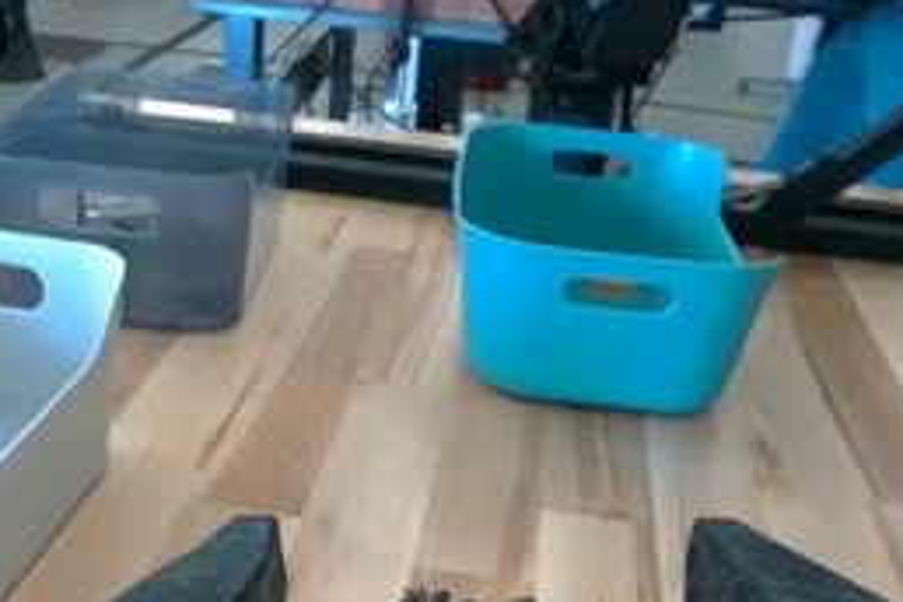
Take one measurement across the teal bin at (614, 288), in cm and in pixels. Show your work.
Physical size: about 12.7 cm
Edge pixels: (465, 253), (768, 287)
Size in pixels = sqrt((768 - 465)^2 + (287 - 253)^2) = 305 px
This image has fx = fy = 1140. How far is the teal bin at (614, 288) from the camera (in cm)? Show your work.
Distance = focal length * physical size / size in pixels = 1140 * 12.7 / 305 = 47.5 cm
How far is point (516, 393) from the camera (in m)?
0.516
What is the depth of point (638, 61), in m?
0.687
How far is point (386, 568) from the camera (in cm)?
39.9
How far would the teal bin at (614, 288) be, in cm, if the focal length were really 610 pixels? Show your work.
Distance = focal length * physical size / size in pixels = 610 * 12.7 / 305 = 25.4 cm
